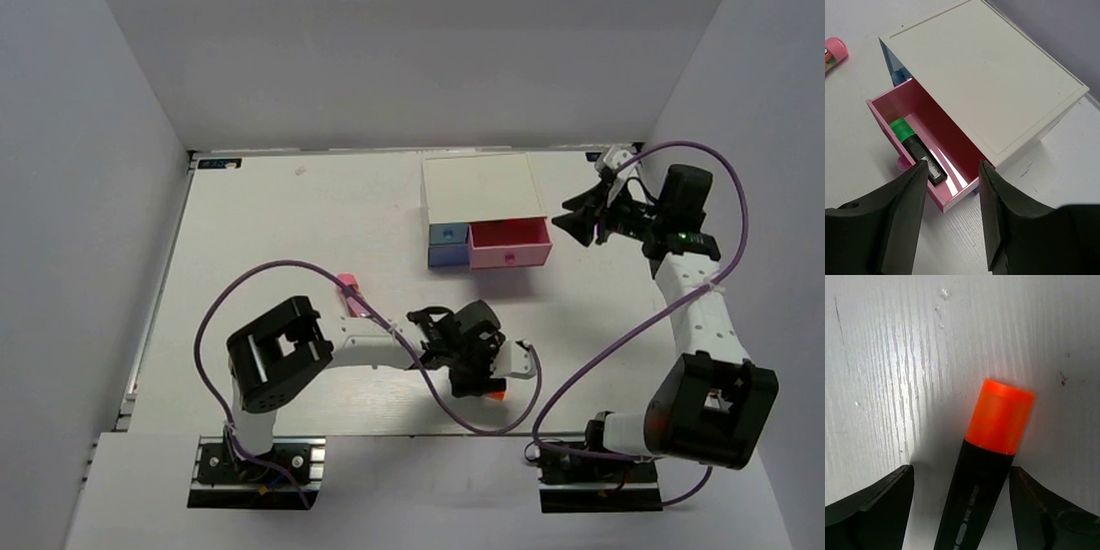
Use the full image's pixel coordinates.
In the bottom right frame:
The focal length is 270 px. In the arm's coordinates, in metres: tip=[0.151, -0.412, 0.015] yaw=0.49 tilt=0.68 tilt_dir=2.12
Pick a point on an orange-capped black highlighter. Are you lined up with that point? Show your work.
Orange-capped black highlighter: pixel (999, 416)
Spot straight below the gripper: (960, 472)
Error right in the image ≈ 0.020 m
Error up in the image ≈ 0.033 m
Image right, in the arm's axes = (cos(yaw), sin(yaw)) = (cos(0.49), sin(0.49)) = (0.882, 0.471)
Image up, in the arm's axes = (-sin(yaw), cos(yaw)) = (-0.471, 0.882)
Move = error right · image right + error up · image up = 0.020 · (0.882, 0.471) + 0.033 · (-0.471, 0.882) = (0.002, 0.039) m
New position = tip + move = (0.151, -0.412) + (0.002, 0.039) = (0.153, -0.373) m
Length of the move = √(0.002² + 0.039²) = 0.039 m
Lined up (within 0.02 m)? 0.039 ≥ 0.02, so no
